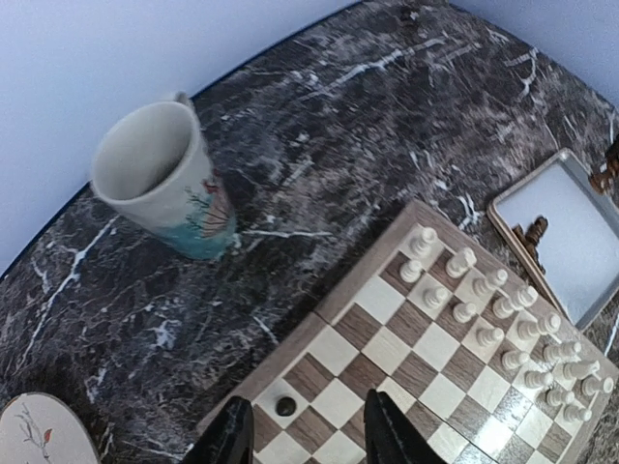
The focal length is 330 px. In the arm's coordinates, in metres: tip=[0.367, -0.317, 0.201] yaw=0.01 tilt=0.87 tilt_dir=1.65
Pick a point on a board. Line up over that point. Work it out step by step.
Board: pixel (372, 335)
Going straight down, the gripper lands at: (327, 392)
Error right in the image ≈ 0.038 m
Error up in the image ≈ 0.044 m
Image right, in the arm's axes = (cos(yaw), sin(yaw)) = (cos(0.01), sin(0.01)) = (1.000, 0.010)
Image up, in the arm's axes = (-sin(yaw), cos(yaw)) = (-0.010, 1.000)
Move = error right × image right + error up × image up = 0.038 × (1.000, 0.010) + 0.044 × (-0.010, 1.000) = (0.038, 0.044) m
Target = tip + move = (0.367, -0.317) + (0.038, 0.044) = (0.405, -0.273) m
Distance to move = √(0.038² + 0.044²) = 0.058 m
Lined up before moving (within 0.02 m)? 0.058 ≥ 0.02, so no
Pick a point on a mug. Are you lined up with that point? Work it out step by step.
Mug: pixel (153, 171)
Going straight down, the gripper lands at: (327, 392)
Error right in the image ≈ -0.147 m
Error up in the image ≈ 0.182 m
Image right, in the arm's axes = (cos(yaw), sin(yaw)) = (cos(0.01), sin(0.01)) = (1.000, 0.010)
Image up, in the arm's axes = (-sin(yaw), cos(yaw)) = (-0.010, 1.000)
Move = error right × image right + error up × image up = -0.147 × (1.000, 0.010) + 0.182 × (-0.010, 1.000) = (-0.149, 0.181) m
Target = tip + move = (0.367, -0.317) + (-0.149, 0.181) = (0.218, -0.136) m
Distance to move = √((-0.149)² + 0.181²) = 0.234 m
Lined up (within 0.02 m)? 0.234 ≥ 0.02, so no
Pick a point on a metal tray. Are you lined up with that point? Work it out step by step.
Metal tray: pixel (578, 246)
Going straight down, the gripper lands at: (327, 392)
Error right in the image ≈ 0.291 m
Error up in the image ≈ 0.113 m
Image right, in the arm's axes = (cos(yaw), sin(yaw)) = (cos(0.01), sin(0.01)) = (1.000, 0.010)
Image up, in the arm's axes = (-sin(yaw), cos(yaw)) = (-0.010, 1.000)
Move = error right × image right + error up × image up = 0.291 × (1.000, 0.010) + 0.113 × (-0.010, 1.000) = (0.290, 0.116) m
Target = tip + move = (0.367, -0.317) + (0.290, 0.116) = (0.657, -0.201) m
Distance to move = √(0.290² + 0.116²) = 0.312 m
Lined up (within 0.02 m)? 0.312 ≥ 0.02, so no
